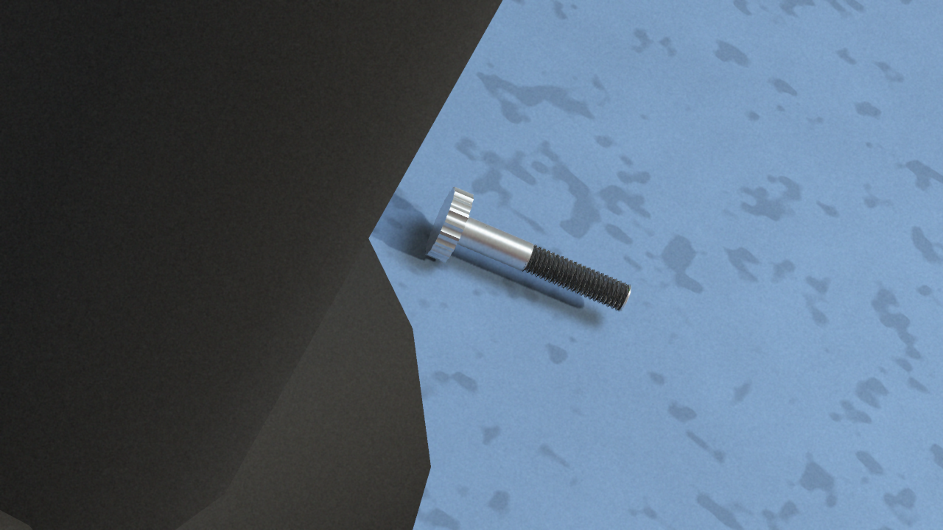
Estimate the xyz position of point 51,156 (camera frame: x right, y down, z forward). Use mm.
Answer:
(-37, -10, 239)

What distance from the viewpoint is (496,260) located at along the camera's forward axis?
1.764ft

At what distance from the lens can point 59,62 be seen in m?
0.233

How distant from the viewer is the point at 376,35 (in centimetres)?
23.4

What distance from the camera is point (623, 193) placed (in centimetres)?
56.9

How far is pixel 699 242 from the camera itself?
56.8 centimetres

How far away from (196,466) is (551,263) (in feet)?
0.839

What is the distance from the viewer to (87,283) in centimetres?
25.0

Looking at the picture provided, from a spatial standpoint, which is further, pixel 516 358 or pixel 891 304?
pixel 891 304

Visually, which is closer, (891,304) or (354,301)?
(354,301)

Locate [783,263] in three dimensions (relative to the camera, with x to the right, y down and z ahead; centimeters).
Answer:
(6.6, 0.0, 57.4)

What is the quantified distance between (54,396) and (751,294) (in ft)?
1.043

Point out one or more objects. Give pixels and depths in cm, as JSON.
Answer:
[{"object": "bolt", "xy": [517, 252], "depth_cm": 52.7}]

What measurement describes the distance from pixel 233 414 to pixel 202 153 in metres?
0.044

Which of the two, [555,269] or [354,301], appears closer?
[354,301]

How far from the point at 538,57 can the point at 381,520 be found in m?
0.283

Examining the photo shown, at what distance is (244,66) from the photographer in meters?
0.232

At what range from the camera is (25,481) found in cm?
26.8
